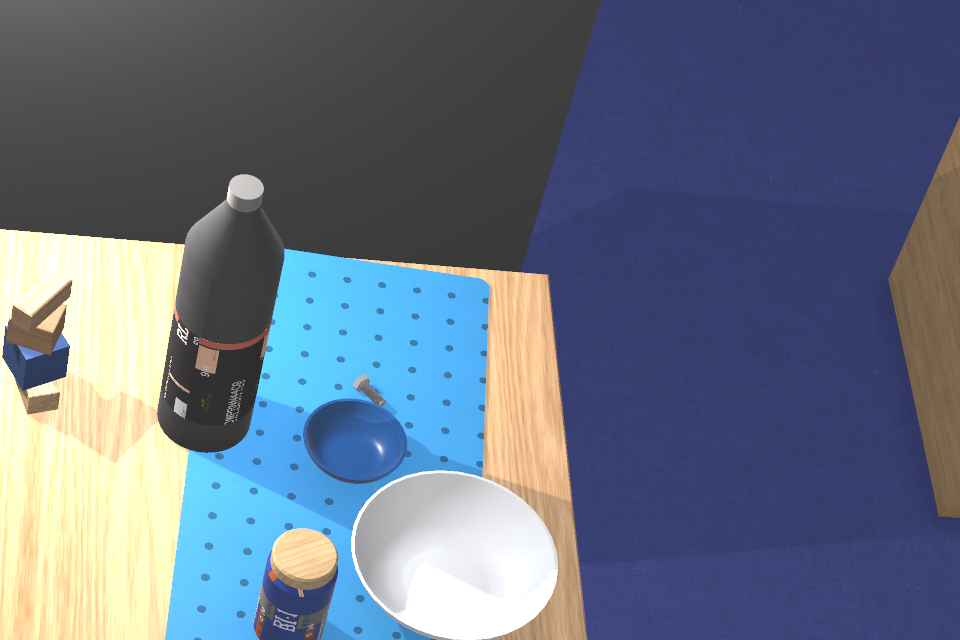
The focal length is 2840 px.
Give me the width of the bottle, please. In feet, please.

0.3 ft

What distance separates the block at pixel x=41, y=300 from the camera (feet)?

8.4 ft

